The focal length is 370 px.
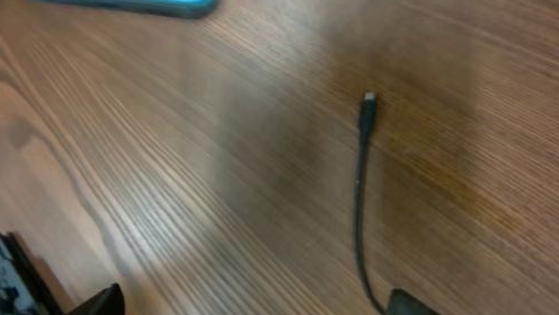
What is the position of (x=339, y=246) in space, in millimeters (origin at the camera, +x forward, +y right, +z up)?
(294, 48, -71)

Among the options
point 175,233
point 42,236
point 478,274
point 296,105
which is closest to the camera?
point 478,274

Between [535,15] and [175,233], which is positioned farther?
[175,233]

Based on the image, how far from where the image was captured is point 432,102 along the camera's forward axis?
28.6cm

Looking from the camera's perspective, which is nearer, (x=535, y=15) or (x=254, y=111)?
(x=535, y=15)

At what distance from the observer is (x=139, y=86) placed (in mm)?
402

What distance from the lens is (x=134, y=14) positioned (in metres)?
0.423

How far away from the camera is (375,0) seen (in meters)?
0.315

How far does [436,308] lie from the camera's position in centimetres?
26.2

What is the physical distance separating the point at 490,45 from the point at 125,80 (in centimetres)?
35.5

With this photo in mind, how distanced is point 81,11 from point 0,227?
0.306 meters

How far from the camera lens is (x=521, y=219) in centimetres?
25.3

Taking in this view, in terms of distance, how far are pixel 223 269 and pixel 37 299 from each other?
23.3cm

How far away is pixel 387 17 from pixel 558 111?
0.456 ft

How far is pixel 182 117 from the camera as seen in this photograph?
1.222 feet

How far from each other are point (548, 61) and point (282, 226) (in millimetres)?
225

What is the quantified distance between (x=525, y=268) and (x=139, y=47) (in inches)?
16.18

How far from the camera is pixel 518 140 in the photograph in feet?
0.856

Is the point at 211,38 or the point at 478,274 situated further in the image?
the point at 211,38

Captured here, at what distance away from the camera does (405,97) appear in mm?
293

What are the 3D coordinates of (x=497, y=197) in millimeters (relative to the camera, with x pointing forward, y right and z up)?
(260, 150, -27)

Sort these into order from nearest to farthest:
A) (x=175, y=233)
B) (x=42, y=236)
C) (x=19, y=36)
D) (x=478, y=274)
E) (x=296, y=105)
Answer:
(x=478, y=274)
(x=296, y=105)
(x=175, y=233)
(x=42, y=236)
(x=19, y=36)

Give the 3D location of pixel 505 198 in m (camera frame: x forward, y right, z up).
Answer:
(0.258, 0.154, -0.028)
